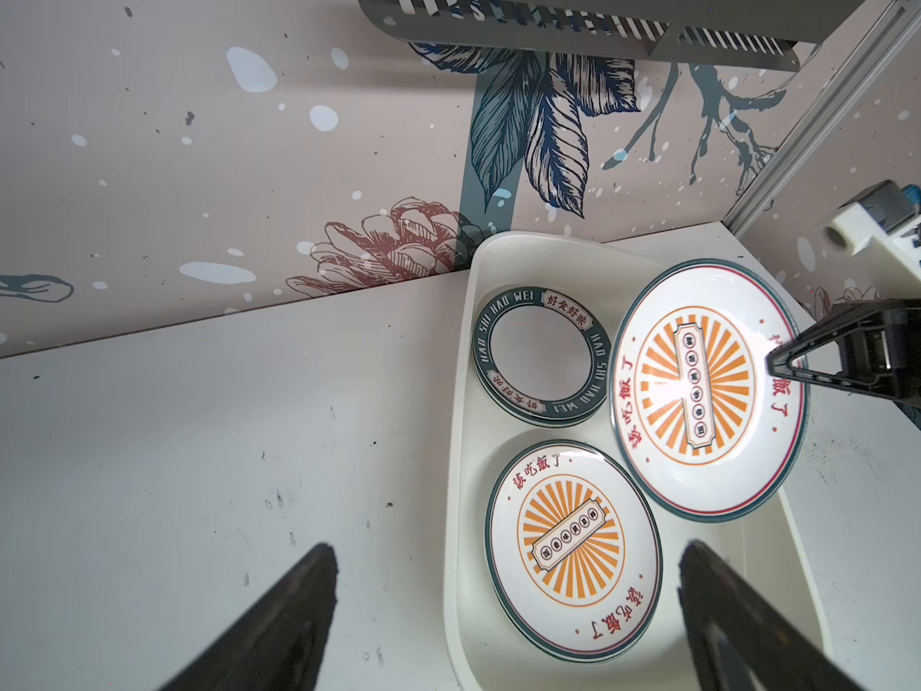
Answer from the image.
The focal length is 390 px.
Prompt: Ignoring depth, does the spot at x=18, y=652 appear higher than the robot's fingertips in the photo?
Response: No.

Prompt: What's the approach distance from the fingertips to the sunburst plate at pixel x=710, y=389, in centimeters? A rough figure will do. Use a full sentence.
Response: Looking down the gripper's axis, the fingertips are behind the sunburst plate at pixel x=710, y=389 by 19 centimeters.

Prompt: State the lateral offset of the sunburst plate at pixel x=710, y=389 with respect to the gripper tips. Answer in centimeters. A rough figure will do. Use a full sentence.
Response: The horizontal offset in the image from the tool tip to the sunburst plate at pixel x=710, y=389 is 16 centimeters right.

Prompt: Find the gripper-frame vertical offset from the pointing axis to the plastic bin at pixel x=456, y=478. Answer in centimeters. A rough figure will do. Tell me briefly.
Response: You'd move 15 centimeters down.

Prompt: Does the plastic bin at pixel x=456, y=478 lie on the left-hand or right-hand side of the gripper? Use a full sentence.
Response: With respect to the fingers, the plastic bin at pixel x=456, y=478 is located on the left.

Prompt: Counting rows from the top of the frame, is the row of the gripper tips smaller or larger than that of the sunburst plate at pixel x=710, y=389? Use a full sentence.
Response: The row number is larger for the gripper tips.

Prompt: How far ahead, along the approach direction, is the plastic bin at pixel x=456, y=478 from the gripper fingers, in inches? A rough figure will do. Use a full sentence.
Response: Ignoring sideways offset, the plastic bin at pixel x=456, y=478 is ahead of the fingertips along the gripper's axis by 7 inches.

